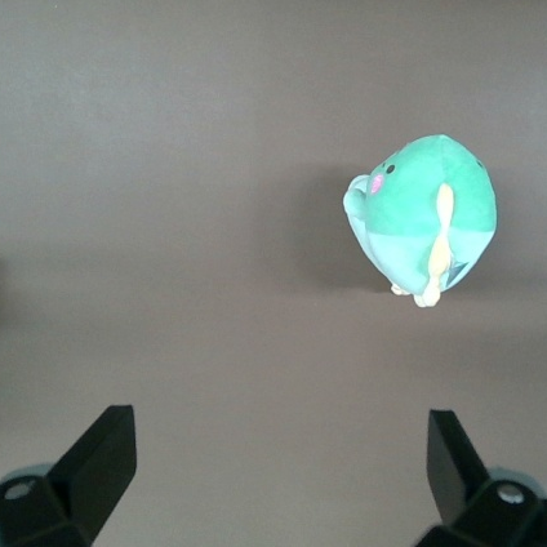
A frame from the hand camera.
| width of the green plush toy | 112 mm |
